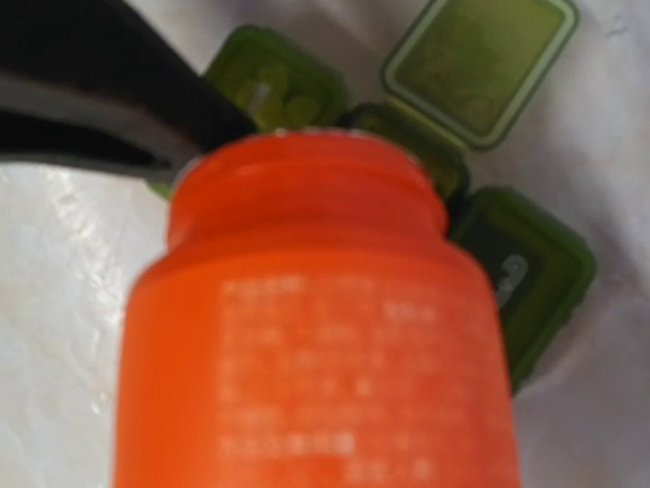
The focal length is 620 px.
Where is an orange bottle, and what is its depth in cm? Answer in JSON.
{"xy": [314, 384], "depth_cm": 5.7}
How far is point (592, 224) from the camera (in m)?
0.135
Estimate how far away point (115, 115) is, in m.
0.068
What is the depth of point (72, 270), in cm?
15.2
